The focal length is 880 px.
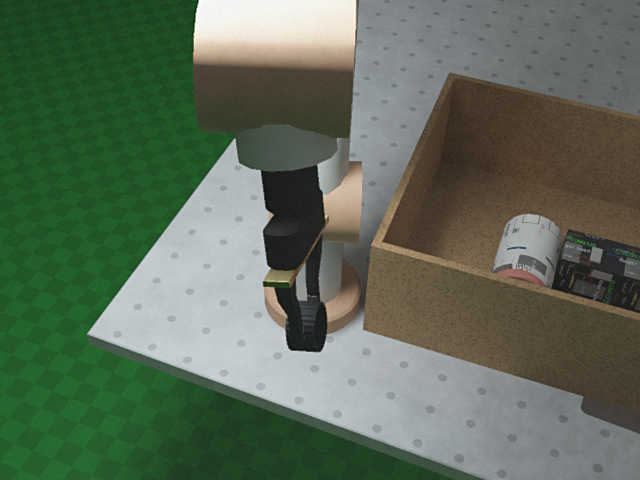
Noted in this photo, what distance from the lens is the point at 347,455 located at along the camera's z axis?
2.031 m

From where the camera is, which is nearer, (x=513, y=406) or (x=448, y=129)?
(x=513, y=406)

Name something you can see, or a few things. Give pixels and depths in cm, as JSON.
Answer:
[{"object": "cap", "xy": [309, 327], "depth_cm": 74.7}]

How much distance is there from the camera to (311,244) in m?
0.724

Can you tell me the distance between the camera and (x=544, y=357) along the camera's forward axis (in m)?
1.138

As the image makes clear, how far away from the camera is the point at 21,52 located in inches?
122.20

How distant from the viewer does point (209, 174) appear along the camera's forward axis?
144.6 centimetres

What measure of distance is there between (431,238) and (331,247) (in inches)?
10.43

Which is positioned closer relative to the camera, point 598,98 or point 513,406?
point 513,406

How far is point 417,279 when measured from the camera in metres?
1.121

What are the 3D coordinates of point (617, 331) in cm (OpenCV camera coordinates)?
(35.7, 11.0, 106.1)

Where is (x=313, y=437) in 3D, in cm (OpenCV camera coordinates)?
(-1.5, 46.0, 206.1)

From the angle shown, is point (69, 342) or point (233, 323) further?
point (69, 342)

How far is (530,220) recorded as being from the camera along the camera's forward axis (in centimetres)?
126.7

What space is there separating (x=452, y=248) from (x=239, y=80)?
771mm

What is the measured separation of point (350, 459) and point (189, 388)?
0.430m

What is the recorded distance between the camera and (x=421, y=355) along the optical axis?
120.2cm

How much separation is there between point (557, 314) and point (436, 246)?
30.0 centimetres
